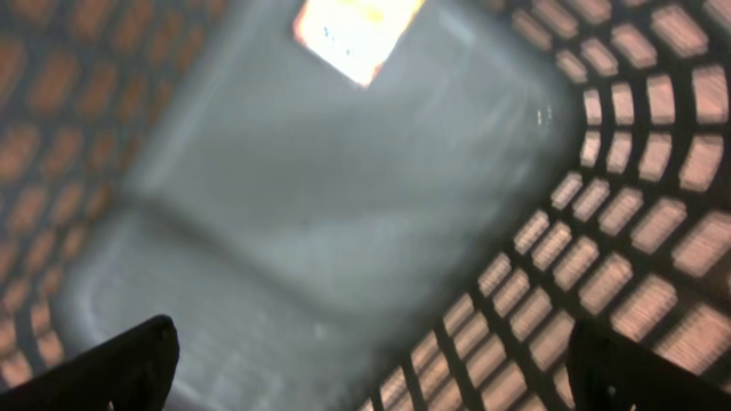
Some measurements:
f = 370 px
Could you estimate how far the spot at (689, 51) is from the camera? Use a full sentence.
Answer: The distance between the camera and the spot at (689, 51) comes out to 14.9 centimetres.
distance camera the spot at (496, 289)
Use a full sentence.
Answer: The photo places the spot at (496, 289) at a depth of 23.4 centimetres.
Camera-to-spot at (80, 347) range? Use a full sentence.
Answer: The depth of the spot at (80, 347) is 27.4 centimetres.
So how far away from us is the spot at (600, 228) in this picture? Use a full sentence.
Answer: The spot at (600, 228) appears at a camera distance of 19.2 centimetres.
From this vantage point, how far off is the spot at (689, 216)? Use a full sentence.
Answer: The distance between the lens and the spot at (689, 216) is 15.3 centimetres.
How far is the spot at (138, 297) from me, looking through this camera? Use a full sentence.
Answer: In camera coordinates, the spot at (138, 297) has a depth of 27.6 centimetres.
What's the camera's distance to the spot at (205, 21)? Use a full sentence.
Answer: The distance between the lens and the spot at (205, 21) is 21.0 centimetres.
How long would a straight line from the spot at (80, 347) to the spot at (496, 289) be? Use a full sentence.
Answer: In the real scene, the spot at (80, 347) and the spot at (496, 289) are separated by 30.2 centimetres, point to point.
